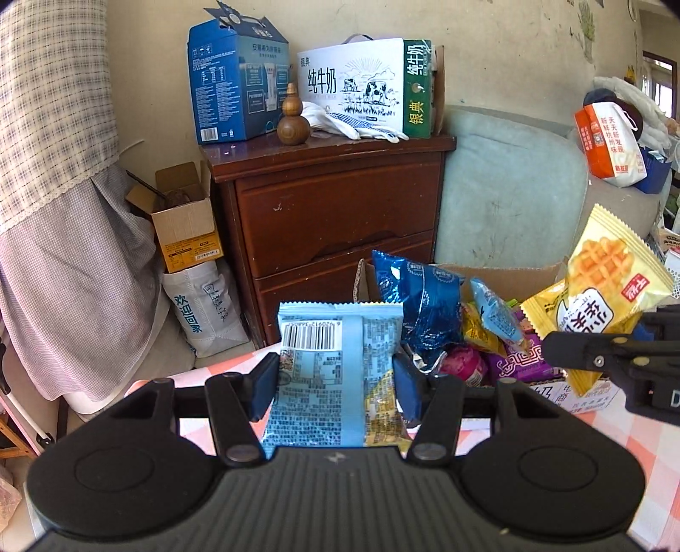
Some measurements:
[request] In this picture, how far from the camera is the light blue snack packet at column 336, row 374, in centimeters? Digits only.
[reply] 13.8
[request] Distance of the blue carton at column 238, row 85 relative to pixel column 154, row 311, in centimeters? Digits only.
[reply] 48.1
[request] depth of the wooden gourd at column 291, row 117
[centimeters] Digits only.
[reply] 46.3
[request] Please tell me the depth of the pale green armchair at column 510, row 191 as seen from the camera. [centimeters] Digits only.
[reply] 50.7
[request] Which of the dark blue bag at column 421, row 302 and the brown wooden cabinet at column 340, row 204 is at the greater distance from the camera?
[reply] brown wooden cabinet
